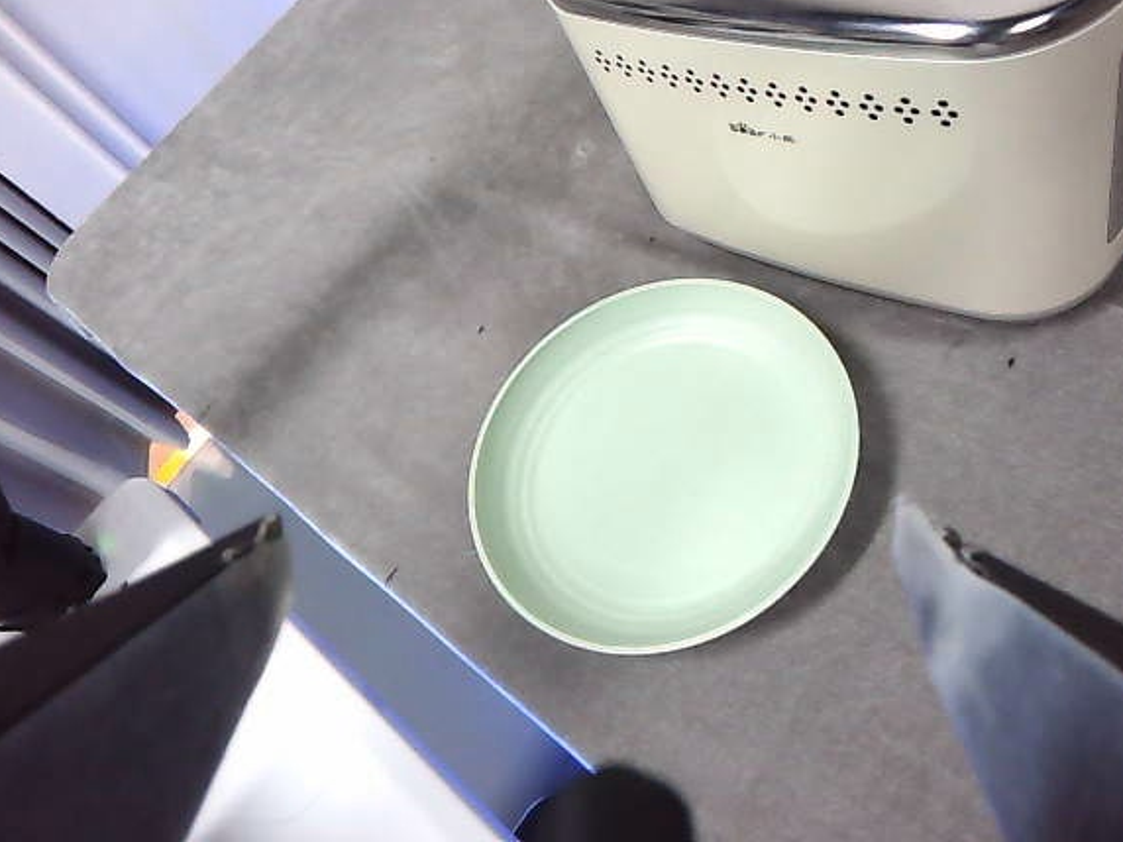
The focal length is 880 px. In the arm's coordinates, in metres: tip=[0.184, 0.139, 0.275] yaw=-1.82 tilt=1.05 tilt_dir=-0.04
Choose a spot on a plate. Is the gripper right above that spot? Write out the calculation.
Plate: pixel (668, 460)
Spot straight below the gripper: (835, 836)
Offset right in the image ≈ -0.056 m
Offset up in the image ≈ 0.170 m
Image right, in the arm's axes = (cos(yaw), sin(yaw)) = (cos(-1.82), sin(-1.82)) = (-0.247, -0.969)
Image up, in the arm's axes = (-sin(yaw), cos(yaw)) = (0.969, -0.247)
Move = offset right * image right + offset up * image up = -0.056 * (-0.247, -0.969) + 0.170 * (0.969, -0.247) = (0.179, 0.012) m
Target = tip + move = (0.184, 0.139) + (0.179, 0.012) = (0.363, 0.151) m
Distance to move = sqrt(0.179^2 + 0.012^2) = 0.179 m
Lined up (within 0.02 m)? 0.179 >= 0.02, so no
